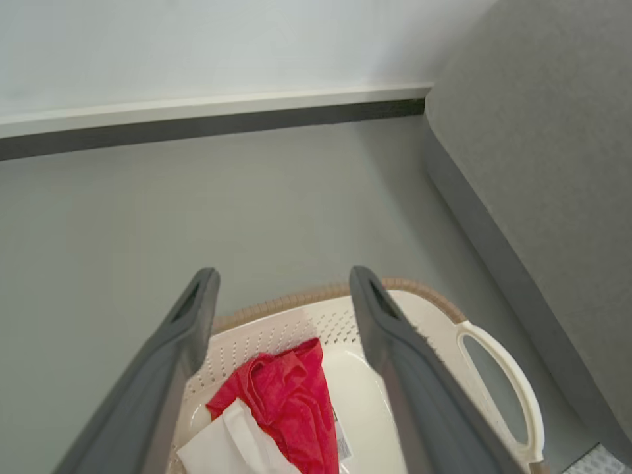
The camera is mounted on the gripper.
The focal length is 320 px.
Q: Which one is more distant from the lens: the point at (270,268) or the point at (268,190)?
A: the point at (270,268)
B: the point at (268,190)
A: B
Q: Is it the case that the point at (401,221) lies farther from the camera than the point at (561,307)?
A: Yes
B: No
A: A
Q: The point at (83,276) is how far from the camera?
A: 67.4 cm
B: 36.0 cm
A: B
Q: How far off is the point at (631,84) from whoever took this picture?
A: 30.4 cm
B: 66.2 cm
A: A
Q: Distance of the point at (80,119) from the lens?
A: 84.5 cm
B: 40.6 cm
C: 19.5 cm
D: 9.4 cm
A: B
